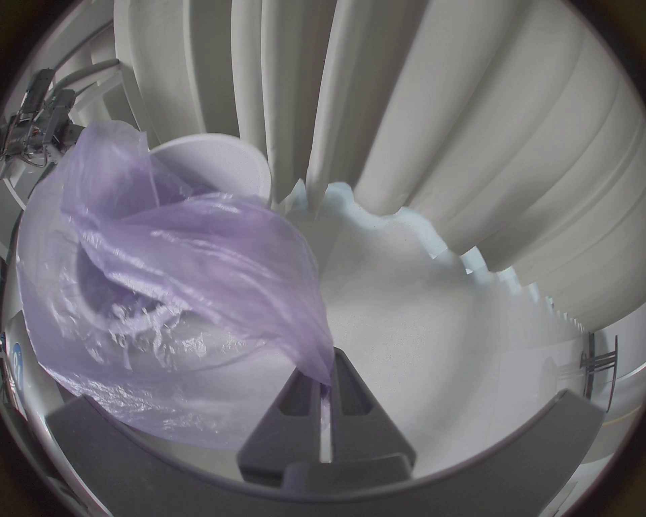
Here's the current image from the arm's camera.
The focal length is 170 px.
**Of the spot at [328, 252] and the spot at [286, 132], which is a longer way from the camera?**
The spot at [328, 252]

**What's the range from the camera to the spot at [411, 172]? Round it.**
Approximately 0.33 m

**camera to the spot at [231, 130] distance pls
Round it.**
Approximately 0.30 m

